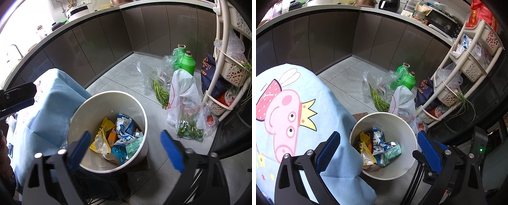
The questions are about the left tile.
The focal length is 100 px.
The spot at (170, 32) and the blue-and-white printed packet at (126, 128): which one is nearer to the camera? The blue-and-white printed packet at (126, 128)
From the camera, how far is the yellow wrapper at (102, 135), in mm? 283 millimetres
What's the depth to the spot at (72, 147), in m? 0.07 metres
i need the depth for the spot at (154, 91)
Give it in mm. 819 millimetres
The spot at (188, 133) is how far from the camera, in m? 0.51 metres
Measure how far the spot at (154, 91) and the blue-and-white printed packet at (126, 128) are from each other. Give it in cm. 60 centimetres
